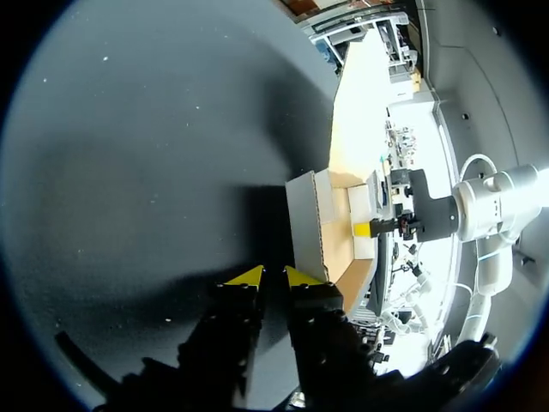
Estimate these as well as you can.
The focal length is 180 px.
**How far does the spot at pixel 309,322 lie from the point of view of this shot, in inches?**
Roughly 2.4 in from the viewpoint.

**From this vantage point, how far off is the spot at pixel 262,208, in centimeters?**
Depth: 12.9 cm.

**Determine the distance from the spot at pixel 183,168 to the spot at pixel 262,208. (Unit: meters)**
The distance is about 0.063 m.

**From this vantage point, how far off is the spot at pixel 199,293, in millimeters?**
The depth is 82 mm.

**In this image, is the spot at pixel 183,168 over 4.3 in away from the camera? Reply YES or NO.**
NO

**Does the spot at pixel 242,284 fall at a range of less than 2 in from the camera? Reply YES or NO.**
NO

